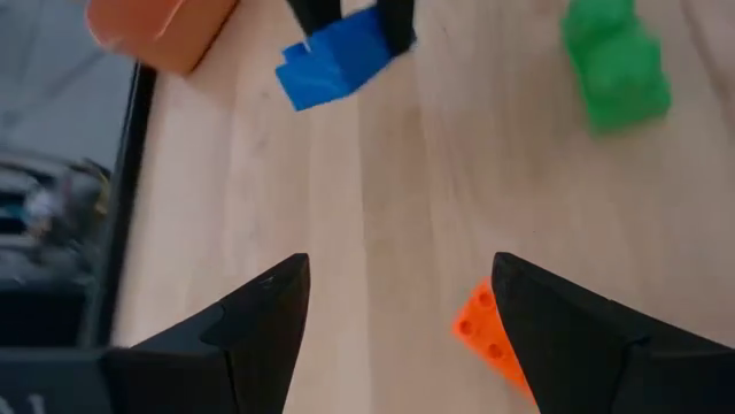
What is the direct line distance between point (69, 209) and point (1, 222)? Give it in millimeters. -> My estimate is 294 millimeters.
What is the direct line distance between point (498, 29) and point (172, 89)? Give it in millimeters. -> My estimate is 383 millimeters.
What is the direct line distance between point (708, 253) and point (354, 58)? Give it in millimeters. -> My estimate is 165 millimeters.
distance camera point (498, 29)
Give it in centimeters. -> 23.2 centimeters.
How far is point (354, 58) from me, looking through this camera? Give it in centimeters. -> It's 14.3 centimeters away.
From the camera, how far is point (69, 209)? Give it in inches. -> It's 78.2 inches away.
